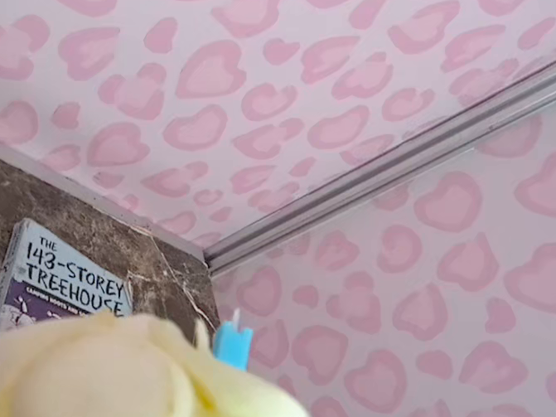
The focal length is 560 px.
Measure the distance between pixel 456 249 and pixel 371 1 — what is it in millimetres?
311

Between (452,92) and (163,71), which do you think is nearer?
(163,71)

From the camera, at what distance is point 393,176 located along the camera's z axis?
784mm

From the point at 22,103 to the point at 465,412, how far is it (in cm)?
57.3

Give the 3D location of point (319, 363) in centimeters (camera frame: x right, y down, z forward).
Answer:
(4.7, 19.3, 77.2)

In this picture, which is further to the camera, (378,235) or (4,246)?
(378,235)

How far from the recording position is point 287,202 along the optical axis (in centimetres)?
81.8

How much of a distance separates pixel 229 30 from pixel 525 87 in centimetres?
37.7

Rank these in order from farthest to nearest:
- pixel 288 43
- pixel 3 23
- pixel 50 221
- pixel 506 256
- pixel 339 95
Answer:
pixel 506 256 → pixel 339 95 → pixel 288 43 → pixel 50 221 → pixel 3 23

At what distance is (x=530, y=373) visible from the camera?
67.9 centimetres

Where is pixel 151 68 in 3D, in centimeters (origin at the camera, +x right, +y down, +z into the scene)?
(-12.4, -12.7, 53.3)

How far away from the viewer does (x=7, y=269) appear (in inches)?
16.69

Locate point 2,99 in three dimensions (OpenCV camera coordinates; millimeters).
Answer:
(-262, -100, 491)

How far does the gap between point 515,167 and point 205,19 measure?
420 millimetres

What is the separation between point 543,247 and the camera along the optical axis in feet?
2.335

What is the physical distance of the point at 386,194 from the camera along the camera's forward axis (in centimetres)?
80.2

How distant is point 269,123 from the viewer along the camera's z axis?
0.660 metres

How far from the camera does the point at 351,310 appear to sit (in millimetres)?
776

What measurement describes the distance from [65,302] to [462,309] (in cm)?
47.1

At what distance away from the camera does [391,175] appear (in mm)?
785

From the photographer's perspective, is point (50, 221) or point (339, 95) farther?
point (339, 95)

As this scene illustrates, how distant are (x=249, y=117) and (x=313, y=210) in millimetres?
210

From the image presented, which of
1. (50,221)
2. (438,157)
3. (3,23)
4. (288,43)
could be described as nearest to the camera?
(3,23)
